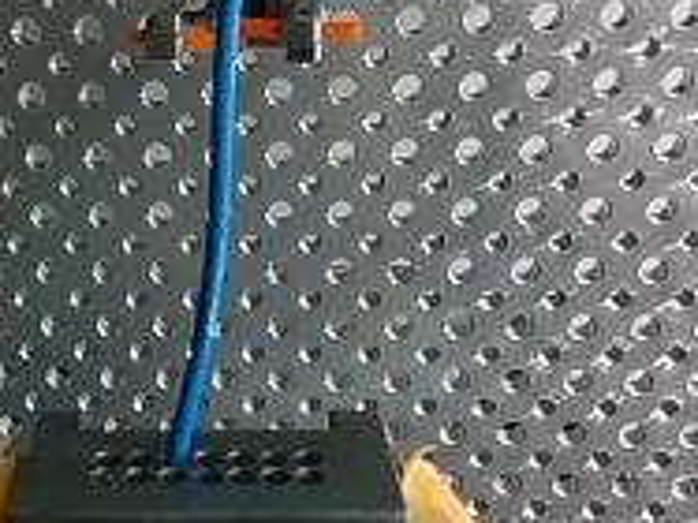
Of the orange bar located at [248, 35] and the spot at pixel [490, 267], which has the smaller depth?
the orange bar located at [248, 35]
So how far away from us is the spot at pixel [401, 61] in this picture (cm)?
35.9 cm
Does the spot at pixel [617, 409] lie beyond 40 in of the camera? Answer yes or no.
no
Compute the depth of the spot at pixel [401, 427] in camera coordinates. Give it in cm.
40.5 cm
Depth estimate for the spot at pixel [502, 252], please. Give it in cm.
38.0 cm
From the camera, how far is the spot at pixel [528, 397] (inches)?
15.7 in
